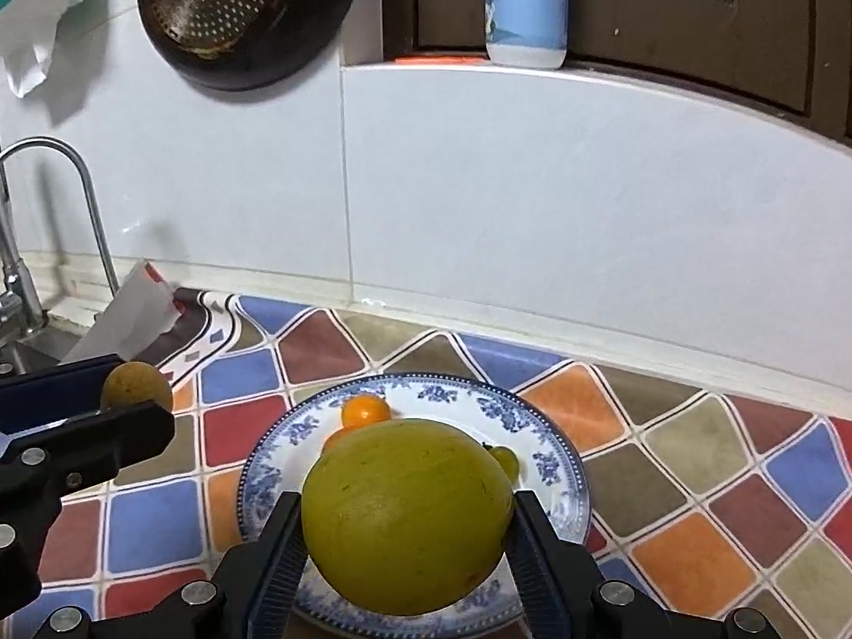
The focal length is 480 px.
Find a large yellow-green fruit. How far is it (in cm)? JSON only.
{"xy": [406, 505], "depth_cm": 9.8}
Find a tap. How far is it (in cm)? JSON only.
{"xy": [21, 300], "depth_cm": 49.8}
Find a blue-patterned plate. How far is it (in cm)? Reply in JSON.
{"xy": [483, 412], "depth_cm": 35.0}
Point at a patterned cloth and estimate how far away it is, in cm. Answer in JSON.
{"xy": [723, 502], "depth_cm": 27.6}
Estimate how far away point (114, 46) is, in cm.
34.5
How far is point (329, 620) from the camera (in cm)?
21.2
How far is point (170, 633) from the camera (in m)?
0.064
